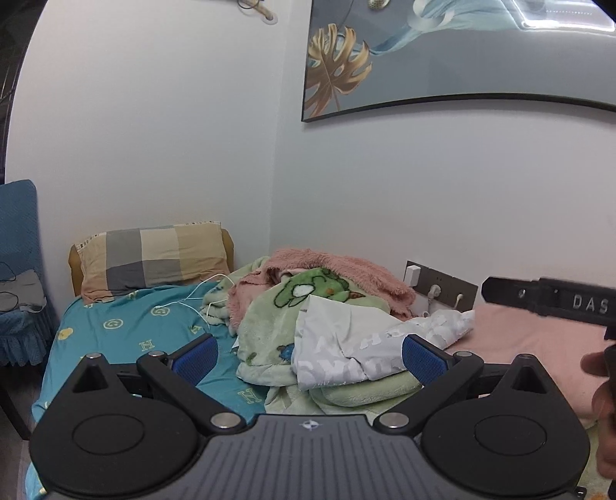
Say which is more distant from the camera: the spot at pixel (241,389) or the spot at pixel (205,232).
Answer:
The spot at pixel (205,232).
Depth to the spot at pixel (457,230), please.
Answer:
~717 mm.
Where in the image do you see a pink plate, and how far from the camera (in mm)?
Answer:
I can't tell, because I don't see any pink plate.
